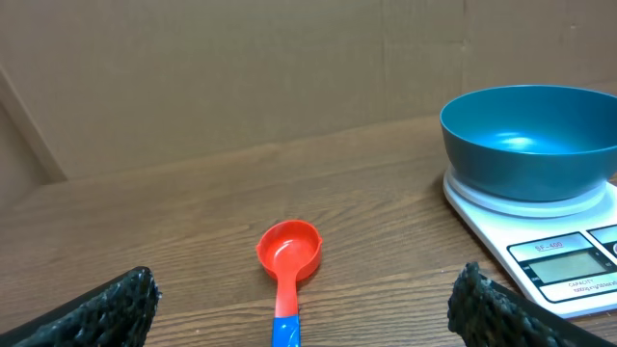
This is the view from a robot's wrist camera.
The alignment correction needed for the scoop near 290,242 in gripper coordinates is 2.0cm to the left and 13.9cm down.
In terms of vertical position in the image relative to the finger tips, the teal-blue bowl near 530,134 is further up.
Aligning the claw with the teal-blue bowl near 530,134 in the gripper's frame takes 26.1cm to the right and 4.7cm down.
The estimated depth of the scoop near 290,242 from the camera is 33.3cm.
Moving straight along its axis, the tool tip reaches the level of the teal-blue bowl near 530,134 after 28.0cm.
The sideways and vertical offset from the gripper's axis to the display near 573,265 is 21.3cm to the right and 10.3cm down.
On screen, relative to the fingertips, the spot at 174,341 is lower.
